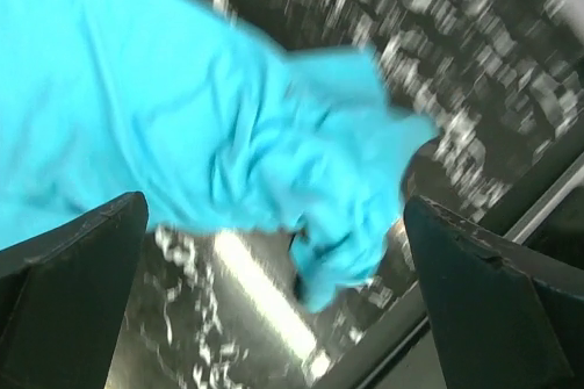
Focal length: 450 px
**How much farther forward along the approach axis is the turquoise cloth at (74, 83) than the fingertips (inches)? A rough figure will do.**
About 9 inches.

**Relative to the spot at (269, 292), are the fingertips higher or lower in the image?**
Higher.

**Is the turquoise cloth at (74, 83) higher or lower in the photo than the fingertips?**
Higher.

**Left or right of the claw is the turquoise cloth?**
Left.

